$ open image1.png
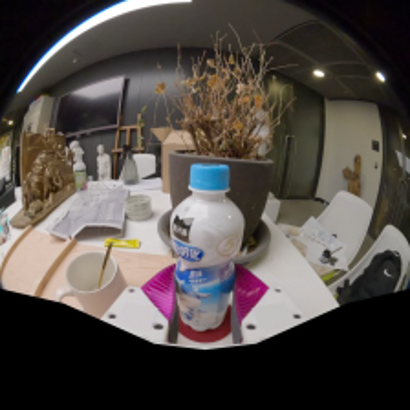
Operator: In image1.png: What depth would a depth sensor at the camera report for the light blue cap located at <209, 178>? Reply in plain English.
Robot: From the lens, the light blue cap located at <209, 178> is about 3.8 in away.
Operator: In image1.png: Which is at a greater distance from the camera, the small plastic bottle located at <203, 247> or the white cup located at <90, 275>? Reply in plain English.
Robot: Comparing the small plastic bottle located at <203, 247> with the white cup located at <90, 275>, the object at greater depth is the white cup.
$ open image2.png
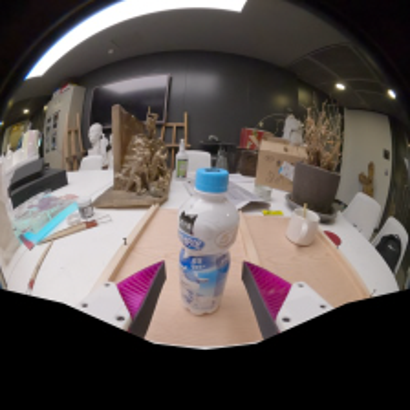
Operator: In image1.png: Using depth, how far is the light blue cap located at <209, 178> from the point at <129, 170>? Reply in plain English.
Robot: The distance separating the light blue cap located at <209, 178> and the point at <129, 170> is roughly 29.8 in.
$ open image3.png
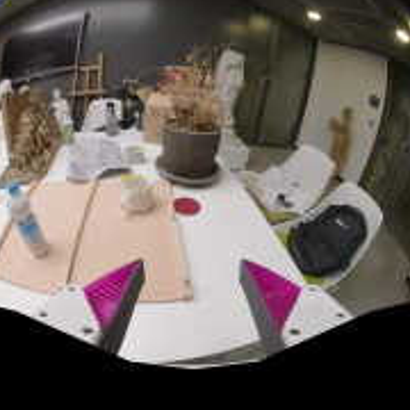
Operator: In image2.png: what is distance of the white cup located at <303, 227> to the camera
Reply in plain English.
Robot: The depth of the white cup located at <303, 227> is 13.3 in.
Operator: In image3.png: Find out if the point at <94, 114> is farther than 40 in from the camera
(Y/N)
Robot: Y
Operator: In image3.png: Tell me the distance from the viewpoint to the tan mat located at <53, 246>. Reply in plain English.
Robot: Measured from the camera, the tan mat located at <53, 246> is 15.8 in away.
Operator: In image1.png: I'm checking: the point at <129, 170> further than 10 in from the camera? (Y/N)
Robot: Y
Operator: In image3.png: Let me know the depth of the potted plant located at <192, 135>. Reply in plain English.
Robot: From the lens, the potted plant located at <192, 135> is about 24.9 in away.
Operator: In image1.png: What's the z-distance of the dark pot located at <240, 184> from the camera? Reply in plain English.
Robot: The dark pot located at <240, 184> appears at a camera distance of 10.0 in.
